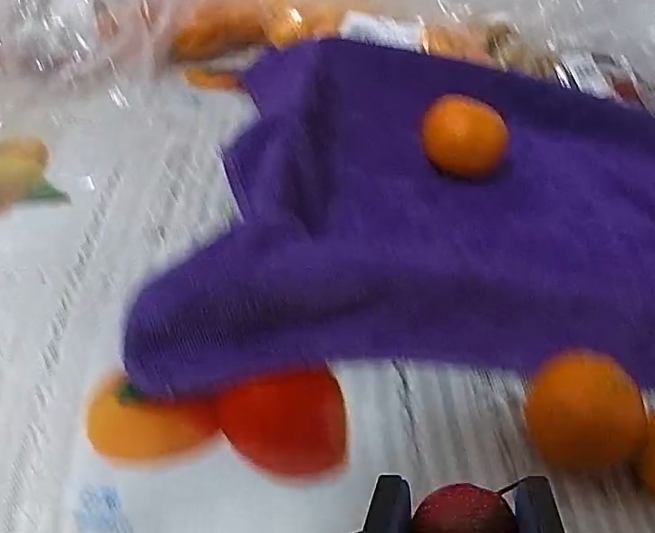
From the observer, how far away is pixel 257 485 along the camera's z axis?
0.15 meters

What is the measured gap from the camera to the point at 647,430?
0.15 m

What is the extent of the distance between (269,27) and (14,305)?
27.2 centimetres

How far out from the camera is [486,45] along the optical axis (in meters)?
0.39

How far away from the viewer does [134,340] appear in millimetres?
168

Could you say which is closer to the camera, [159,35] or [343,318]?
[343,318]

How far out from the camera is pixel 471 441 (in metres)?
0.17

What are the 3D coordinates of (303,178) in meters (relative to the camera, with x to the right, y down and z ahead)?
(-0.010, -0.036, 0.225)

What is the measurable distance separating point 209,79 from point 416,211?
0.573 feet

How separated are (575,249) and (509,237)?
0.114 ft

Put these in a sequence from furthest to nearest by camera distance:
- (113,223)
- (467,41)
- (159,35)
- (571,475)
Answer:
(467,41)
(159,35)
(113,223)
(571,475)

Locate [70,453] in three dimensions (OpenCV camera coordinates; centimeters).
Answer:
(-8.2, 5.3, 15.2)

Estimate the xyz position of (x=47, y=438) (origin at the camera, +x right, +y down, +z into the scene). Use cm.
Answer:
(-9.2, 4.9, 15.5)

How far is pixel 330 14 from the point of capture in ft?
1.24

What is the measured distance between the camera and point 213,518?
5.64 inches

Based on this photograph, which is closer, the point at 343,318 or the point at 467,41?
the point at 343,318

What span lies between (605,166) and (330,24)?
0.21 meters

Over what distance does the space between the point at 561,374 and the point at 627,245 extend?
0.14 metres

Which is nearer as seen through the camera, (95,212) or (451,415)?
(451,415)

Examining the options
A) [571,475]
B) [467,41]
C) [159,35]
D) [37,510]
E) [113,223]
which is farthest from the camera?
[467,41]

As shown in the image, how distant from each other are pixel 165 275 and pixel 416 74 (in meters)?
0.22

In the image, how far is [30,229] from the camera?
22.5cm

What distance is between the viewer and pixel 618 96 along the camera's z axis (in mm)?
376
